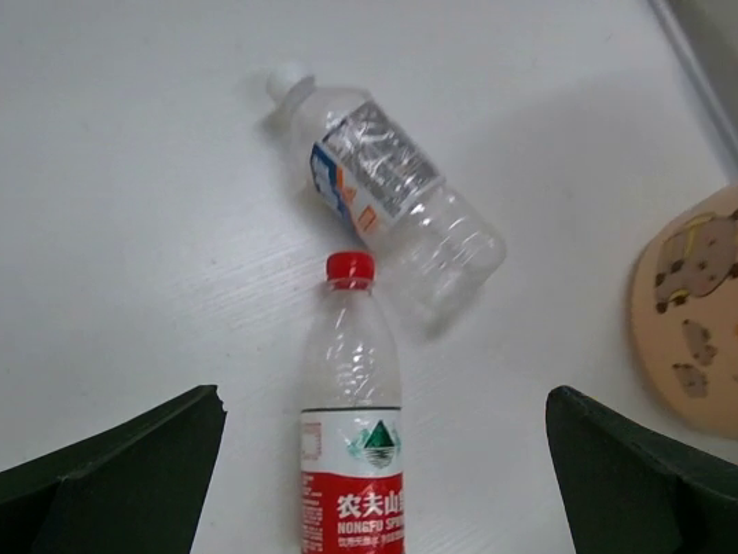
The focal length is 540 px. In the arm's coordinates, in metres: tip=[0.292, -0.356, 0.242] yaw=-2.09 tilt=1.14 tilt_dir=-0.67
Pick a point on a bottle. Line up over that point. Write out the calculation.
Bottle: at (352, 447)
Spot straight below the gripper: (304, 432)
Error right in the image: about 0.025 m
Error up in the image: about -0.010 m
Image right, in the arm's axes = (cos(yaw), sin(yaw)) = (cos(-2.09), sin(-2.09)) = (-0.496, -0.868)
Image up, in the arm's axes = (-sin(yaw), cos(yaw)) = (0.868, -0.496)
Move = error right * image right + error up * image up = 0.025 * (-0.496, -0.868) + (-0.010) * (0.868, -0.496) = (-0.021, -0.017) m
New position = tip + move = (0.292, -0.356) + (-0.021, -0.017) = (0.271, -0.373) m
Distance to move = sqrt((-0.021)^2 + (-0.017)^2) = 0.027 m
Lined up before moving (within 0.02 m)? 0.027 >= 0.02, so no
